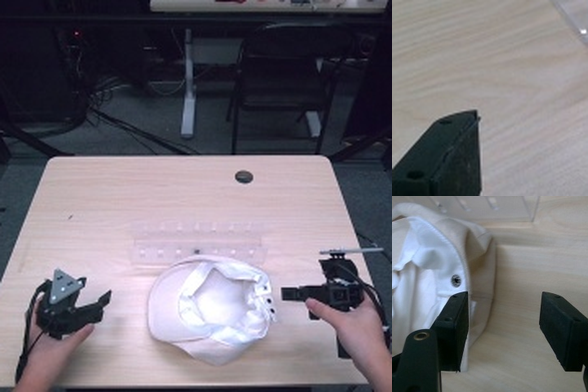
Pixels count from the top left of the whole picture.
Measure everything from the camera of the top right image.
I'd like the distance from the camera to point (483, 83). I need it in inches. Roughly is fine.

Close to 8in.

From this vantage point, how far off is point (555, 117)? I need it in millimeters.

175mm.

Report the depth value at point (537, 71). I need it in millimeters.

About 195mm.

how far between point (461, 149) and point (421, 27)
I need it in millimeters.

Looks like 151mm.

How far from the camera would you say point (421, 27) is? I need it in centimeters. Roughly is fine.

23cm, roughly.

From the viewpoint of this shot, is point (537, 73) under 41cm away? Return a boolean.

true

